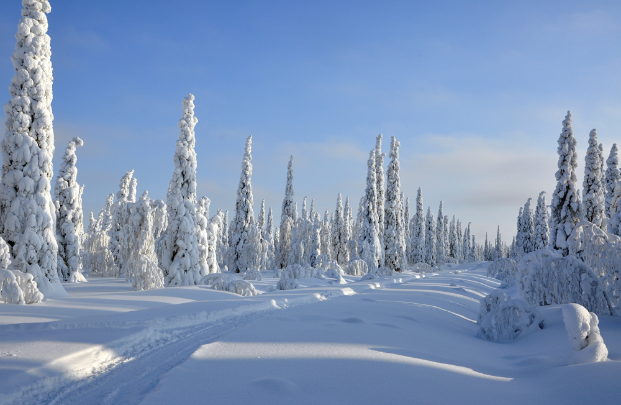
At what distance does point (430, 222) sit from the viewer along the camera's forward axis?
2157 inches

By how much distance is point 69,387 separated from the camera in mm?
4051

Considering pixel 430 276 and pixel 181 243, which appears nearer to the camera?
pixel 181 243

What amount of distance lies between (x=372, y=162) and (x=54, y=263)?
28.3 m

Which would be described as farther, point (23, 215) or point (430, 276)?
point (430, 276)

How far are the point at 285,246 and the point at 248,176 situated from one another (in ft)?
39.1

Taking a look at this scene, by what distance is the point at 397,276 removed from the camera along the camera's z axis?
98.5 feet

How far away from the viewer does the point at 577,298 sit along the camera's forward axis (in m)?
8.00

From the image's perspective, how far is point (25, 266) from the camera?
11.3 m

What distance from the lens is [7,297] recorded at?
8789mm

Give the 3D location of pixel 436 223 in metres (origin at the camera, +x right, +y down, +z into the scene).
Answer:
(21.79, 3.69, 62.41)

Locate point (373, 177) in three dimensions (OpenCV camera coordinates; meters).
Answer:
(6.07, -2.36, 34.84)

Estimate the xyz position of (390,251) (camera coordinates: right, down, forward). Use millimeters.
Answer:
(7811, 4735, 35156)

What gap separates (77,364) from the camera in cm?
458

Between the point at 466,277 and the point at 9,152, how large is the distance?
86.0 ft

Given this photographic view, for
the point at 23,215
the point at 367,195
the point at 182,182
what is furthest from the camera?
the point at 367,195

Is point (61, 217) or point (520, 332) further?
point (61, 217)

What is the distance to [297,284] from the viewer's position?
54.4 ft

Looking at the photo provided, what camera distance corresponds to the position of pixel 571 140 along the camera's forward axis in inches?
759

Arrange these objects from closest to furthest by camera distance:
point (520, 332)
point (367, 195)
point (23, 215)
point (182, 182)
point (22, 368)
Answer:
point (22, 368), point (520, 332), point (23, 215), point (182, 182), point (367, 195)

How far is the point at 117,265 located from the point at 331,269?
46.3 feet

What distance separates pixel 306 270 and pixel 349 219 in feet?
134

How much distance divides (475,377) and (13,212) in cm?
1346
